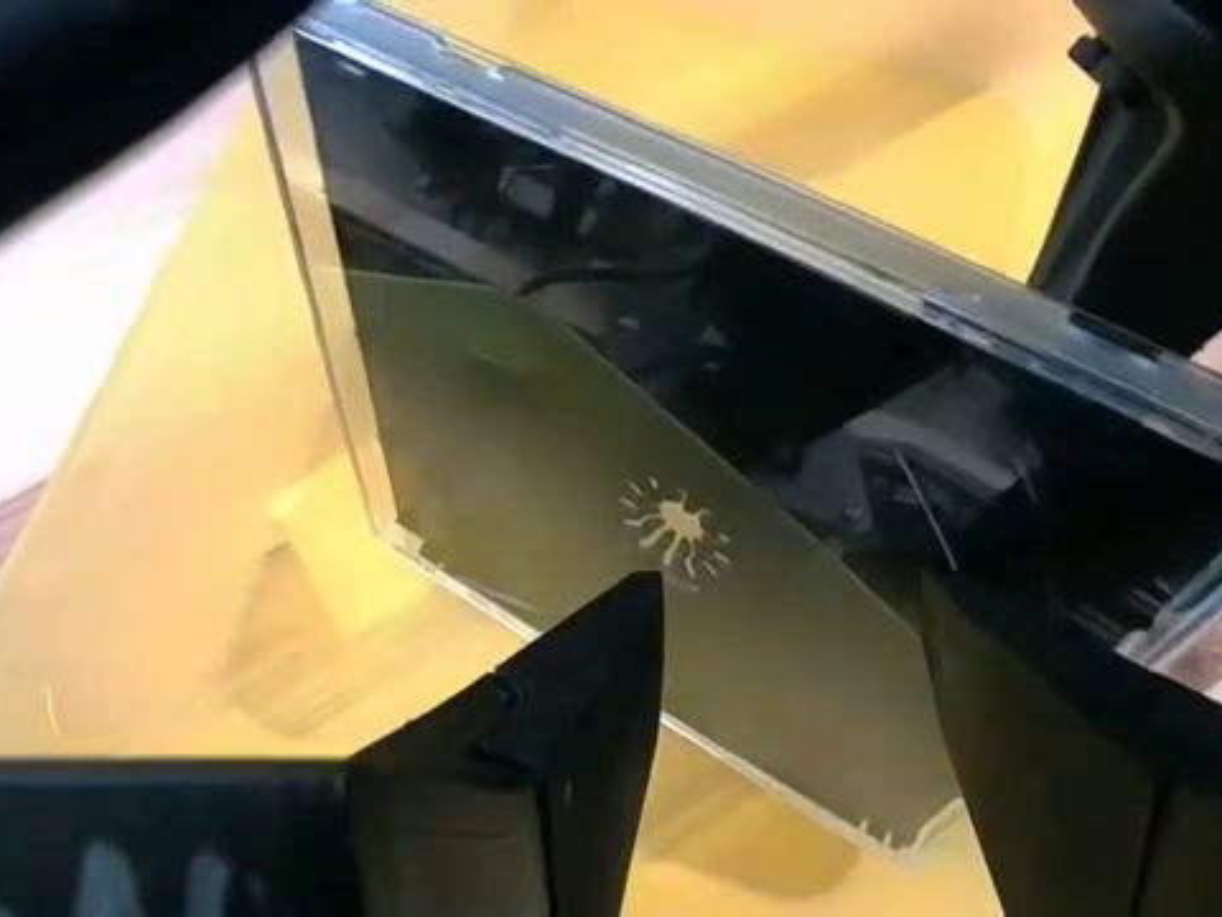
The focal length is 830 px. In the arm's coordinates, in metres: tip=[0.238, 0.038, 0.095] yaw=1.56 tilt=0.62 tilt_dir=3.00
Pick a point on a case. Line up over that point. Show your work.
Case: pixel (678, 378)
Going straight down, the gripper lands at: (778, 623)
Error right in the picture: about -0.017 m
Error up in the picture: about 0.029 m
Picture right, in the arm's axes = (cos(yaw), sin(yaw)) = (cos(1.56), sin(1.56)) = (0.011, 1.000)
Picture up, in the arm's axes = (-sin(yaw), cos(yaw)) = (-1.000, 0.011)
Move = error right * picture right + error up * picture up = -0.017 * (0.011, 1.000) + 0.029 * (-1.000, 0.011) = (-0.029, -0.017) m
New position = tip + move = (0.238, 0.038) + (-0.029, -0.017) = (0.209, 0.021) m
Distance to move = sqrt((-0.029)^2 + (-0.017)^2) = 0.034 m
Lined up before the move (within 0.02 m)? 0.034 >= 0.02, so no
